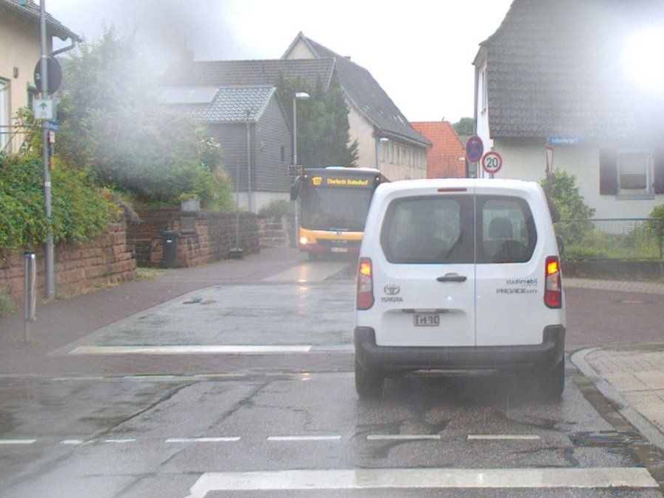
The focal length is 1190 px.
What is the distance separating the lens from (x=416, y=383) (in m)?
9.62

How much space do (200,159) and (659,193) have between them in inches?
572

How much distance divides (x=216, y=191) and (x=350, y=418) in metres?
29.5

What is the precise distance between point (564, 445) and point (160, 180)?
28.5 metres

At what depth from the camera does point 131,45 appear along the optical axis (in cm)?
4313

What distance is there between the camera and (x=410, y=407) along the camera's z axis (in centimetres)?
948

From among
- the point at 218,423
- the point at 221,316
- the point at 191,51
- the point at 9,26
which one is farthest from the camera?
the point at 191,51

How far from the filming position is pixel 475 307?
9.51 m

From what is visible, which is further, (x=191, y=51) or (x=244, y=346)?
(x=191, y=51)

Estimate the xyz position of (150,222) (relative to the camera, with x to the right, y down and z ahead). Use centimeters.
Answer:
(-511, -73, 3487)

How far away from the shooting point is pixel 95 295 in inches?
802

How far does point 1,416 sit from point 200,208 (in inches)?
738

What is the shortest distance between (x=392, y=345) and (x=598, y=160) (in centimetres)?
2503

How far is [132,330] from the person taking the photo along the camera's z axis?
15.9 m

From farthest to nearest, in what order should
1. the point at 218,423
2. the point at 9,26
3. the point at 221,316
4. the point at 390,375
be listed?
the point at 9,26 > the point at 221,316 > the point at 390,375 > the point at 218,423

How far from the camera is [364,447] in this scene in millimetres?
7983

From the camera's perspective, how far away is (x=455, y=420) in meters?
9.13

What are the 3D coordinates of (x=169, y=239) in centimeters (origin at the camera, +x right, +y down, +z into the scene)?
(-408, -25, 3118)

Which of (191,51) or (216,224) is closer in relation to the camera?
(216,224)

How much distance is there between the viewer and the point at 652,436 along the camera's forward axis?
8097 millimetres

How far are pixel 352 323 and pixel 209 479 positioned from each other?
2.66 metres

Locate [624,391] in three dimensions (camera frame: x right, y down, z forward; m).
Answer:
(2.52, 1.18, 10.10)

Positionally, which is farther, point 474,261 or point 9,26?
point 9,26
